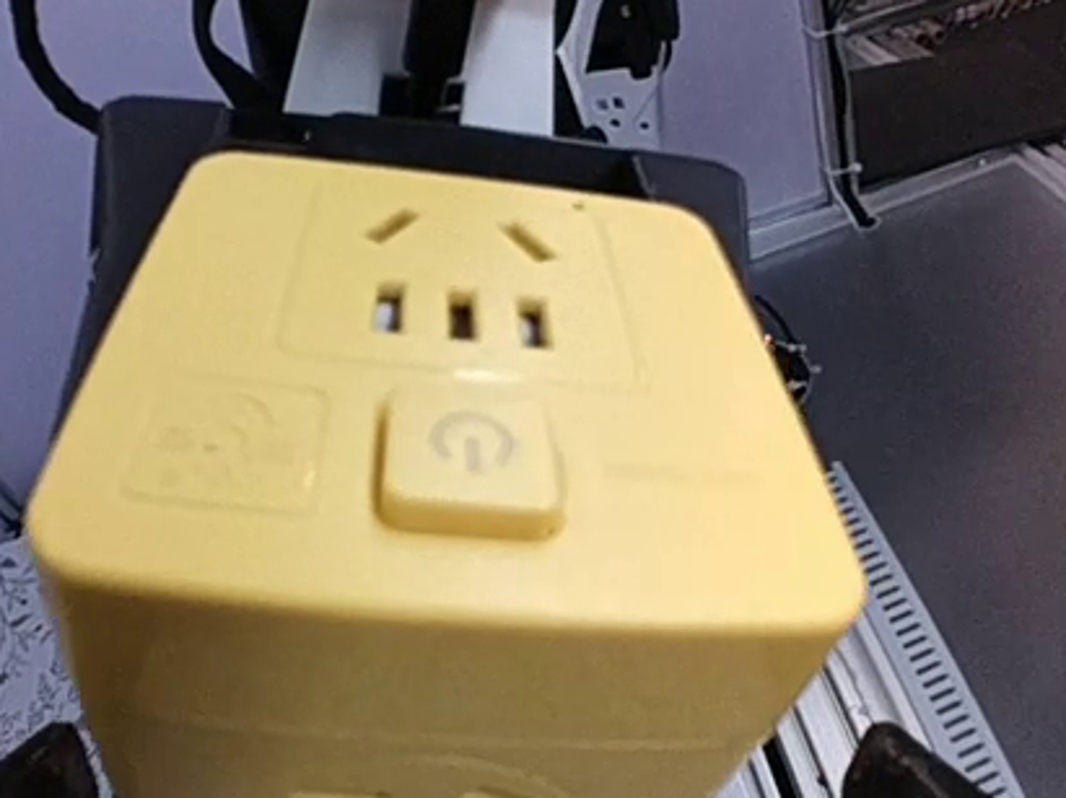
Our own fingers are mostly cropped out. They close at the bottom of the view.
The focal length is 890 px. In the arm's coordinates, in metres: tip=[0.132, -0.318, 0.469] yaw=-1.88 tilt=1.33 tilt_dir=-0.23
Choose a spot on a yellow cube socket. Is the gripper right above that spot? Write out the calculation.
Yellow cube socket: pixel (437, 535)
Going straight down, the gripper lands at: (470, 790)
Error right in the image ≈ 0.015 m (measured parallel to the ground, though from here the point appears left of the landing spot)
Error up in the image ≈ -0.003 m
Image right, in the arm's axes = (cos(yaw), sin(yaw)) = (cos(-1.88), sin(-1.88)) = (-0.304, -0.953)
Image up, in the arm's axes = (-sin(yaw), cos(yaw)) = (0.953, -0.304)
Move = error right · image right + error up · image up = 0.015 · (-0.304, -0.953) + (-0.003) · (0.953, -0.304) = (-0.007, -0.013) m
New position = tip + move = (0.132, -0.318) + (-0.007, -0.013) = (0.125, -0.331) m
Distance to move = √((-0.007)² + (-0.013)²) = 0.015 m
Lined up (within 0.02 m)? 0.015 < 0.02, so yes
